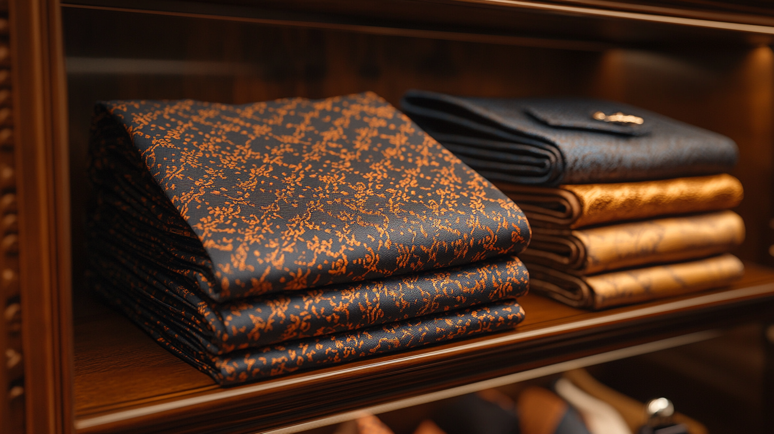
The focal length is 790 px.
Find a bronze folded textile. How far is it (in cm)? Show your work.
Pixel: (295, 192)
Endpoints: (93, 167), (524, 220)
Apparent size = √((524 − 93)² + (220 − 167)²) = 434 px
Actual size ≈ 32.0 cm
Distance from the camera = focal length × actual size / apparent size = 790 × 32.0 / 434 = 58.2 cm
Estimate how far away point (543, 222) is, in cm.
71.4
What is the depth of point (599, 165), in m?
0.686
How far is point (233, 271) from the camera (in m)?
0.499
